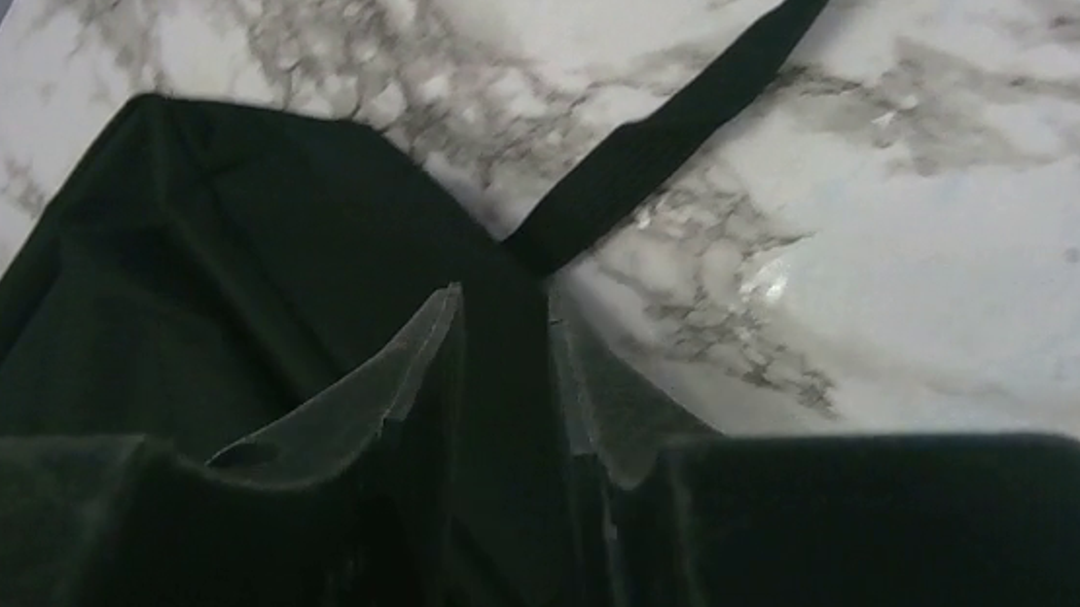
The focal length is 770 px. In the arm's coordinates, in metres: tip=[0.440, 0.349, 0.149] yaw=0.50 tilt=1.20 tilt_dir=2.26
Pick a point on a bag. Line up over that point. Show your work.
Bag: at (308, 421)
Going straight down, the gripper lands at: (687, 357)
Offset right in the image ≈ 0.009 m (measured in the arm's xy plane; from this camera angle, the point appears left of the landing spot)
Offset up in the image ≈ -0.022 m
Image right, in the arm's axes = (cos(yaw), sin(yaw)) = (cos(0.50), sin(0.50)) = (0.878, 0.479)
Image up, in the arm's axes = (-sin(yaw), cos(yaw)) = (-0.479, 0.878)
Move = offset right × image right + offset up × image up = 0.009 × (0.878, 0.479) + (-0.022) × (-0.479, 0.878) = (0.018, -0.015) m
Target = tip + move = (0.440, 0.349) + (0.018, -0.015) = (0.458, 0.334) m
Distance to move = √(0.018² + (-0.015)²) = 0.023 m
Lined up before the move (within 0.02 m)? 0.023 ≥ 0.02, so no
